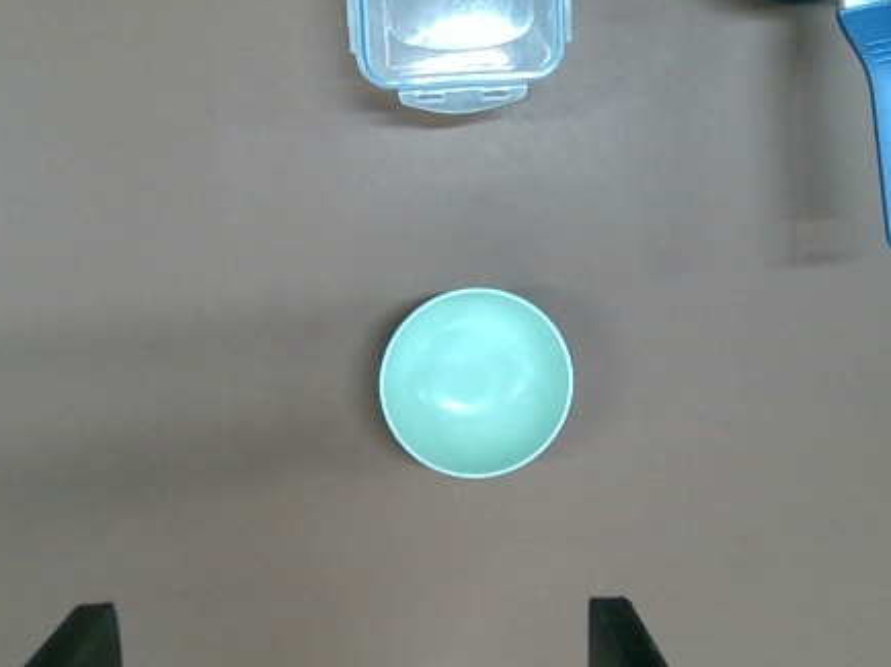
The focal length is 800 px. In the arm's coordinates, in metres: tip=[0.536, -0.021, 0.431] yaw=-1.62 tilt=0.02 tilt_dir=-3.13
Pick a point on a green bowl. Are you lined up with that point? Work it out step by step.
Green bowl: at (477, 378)
Spot straight below the gripper: (386, 325)
Gap right in the image ≈ 0.068 m
Gap up in the image ≈ -0.040 m
Image right, in the arm's axes = (cos(yaw), sin(yaw)) = (cos(-1.62), sin(-1.62)) = (-0.049, -0.999)
Image up, in the arm's axes = (-sin(yaw), cos(yaw)) = (0.999, -0.049)
Move = gap right · image right + gap up · image up = 0.068 · (-0.049, -0.999) + (-0.040) · (0.999, -0.049) = (-0.043, -0.066) m
New position = tip + move = (0.536, -0.021) + (-0.043, -0.066) = (0.493, -0.087) m
Length of the move = √((-0.043)² + (-0.066)²) = 0.079 m
Lined up (within 0.02 m)? 0.079 ≥ 0.02, so no
